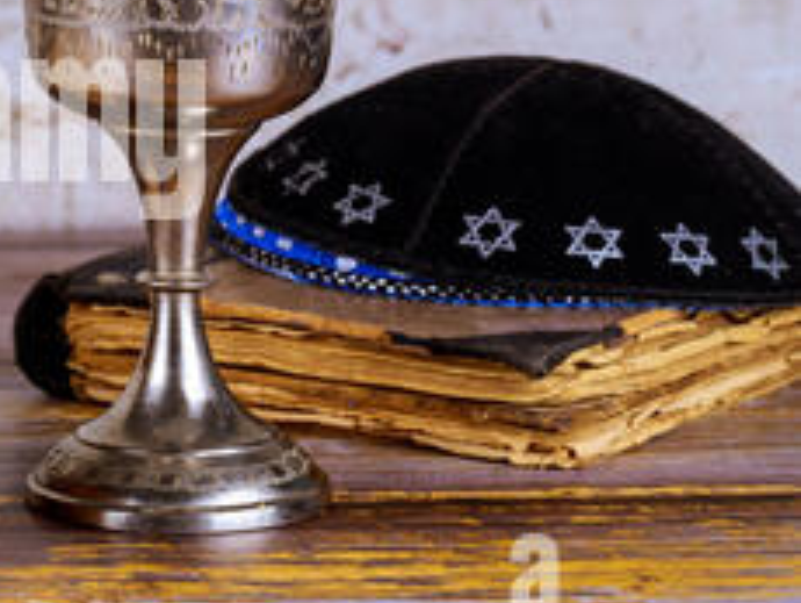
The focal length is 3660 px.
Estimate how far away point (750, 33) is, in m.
0.969
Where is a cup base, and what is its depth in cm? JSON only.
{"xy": [179, 486], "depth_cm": 65.3}
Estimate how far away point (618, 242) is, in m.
0.719
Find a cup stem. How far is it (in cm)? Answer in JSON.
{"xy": [179, 392], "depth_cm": 67.0}
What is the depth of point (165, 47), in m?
0.640
